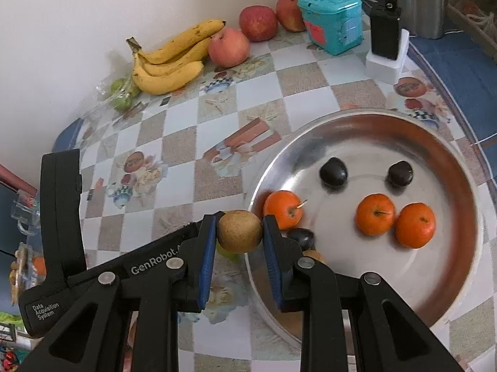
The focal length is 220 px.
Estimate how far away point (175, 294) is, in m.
0.066
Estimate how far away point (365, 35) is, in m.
0.285
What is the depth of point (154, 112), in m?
0.394
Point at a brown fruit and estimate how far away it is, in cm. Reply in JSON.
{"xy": [240, 231], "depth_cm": 11.1}
